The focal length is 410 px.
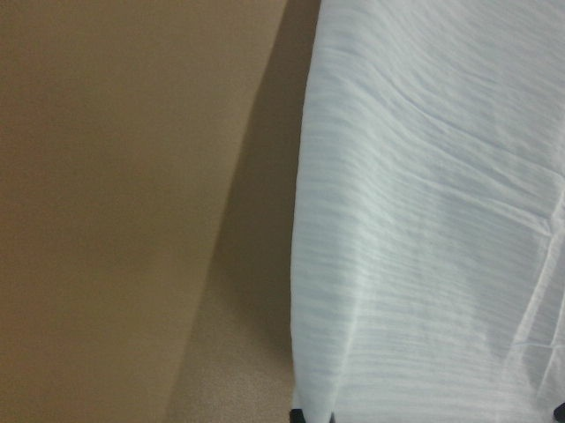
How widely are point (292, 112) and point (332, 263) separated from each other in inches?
2.64

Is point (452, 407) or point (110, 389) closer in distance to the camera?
point (110, 389)

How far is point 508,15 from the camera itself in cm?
20.4

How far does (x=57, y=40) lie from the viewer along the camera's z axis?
14.7 cm

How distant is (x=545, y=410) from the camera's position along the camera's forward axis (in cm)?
23.6

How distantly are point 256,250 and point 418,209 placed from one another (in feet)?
0.267

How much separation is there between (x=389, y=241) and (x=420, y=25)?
0.101 meters

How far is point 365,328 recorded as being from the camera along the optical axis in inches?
7.63

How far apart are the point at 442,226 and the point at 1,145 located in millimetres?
191

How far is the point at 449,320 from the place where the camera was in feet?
0.690

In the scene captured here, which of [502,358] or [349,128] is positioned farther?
[502,358]

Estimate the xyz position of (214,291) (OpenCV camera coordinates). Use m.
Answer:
(-0.029, 0.033, 0.173)

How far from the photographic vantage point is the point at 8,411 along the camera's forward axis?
0.154 metres

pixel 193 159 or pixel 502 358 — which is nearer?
pixel 193 159

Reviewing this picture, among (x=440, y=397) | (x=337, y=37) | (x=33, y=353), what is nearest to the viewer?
(x=33, y=353)

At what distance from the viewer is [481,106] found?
0.204 m

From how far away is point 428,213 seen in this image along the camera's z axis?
0.656 ft

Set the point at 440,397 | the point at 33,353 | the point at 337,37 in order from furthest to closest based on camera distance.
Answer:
the point at 440,397, the point at 337,37, the point at 33,353

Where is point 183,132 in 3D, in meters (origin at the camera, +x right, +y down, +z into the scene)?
(-0.040, -0.032, 0.163)

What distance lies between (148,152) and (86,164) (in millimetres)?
23

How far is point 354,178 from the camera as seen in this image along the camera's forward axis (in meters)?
0.180

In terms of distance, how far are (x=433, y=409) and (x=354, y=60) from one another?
17.8cm

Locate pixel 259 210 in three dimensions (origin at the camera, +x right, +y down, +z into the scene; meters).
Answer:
(-0.010, -0.002, 0.175)
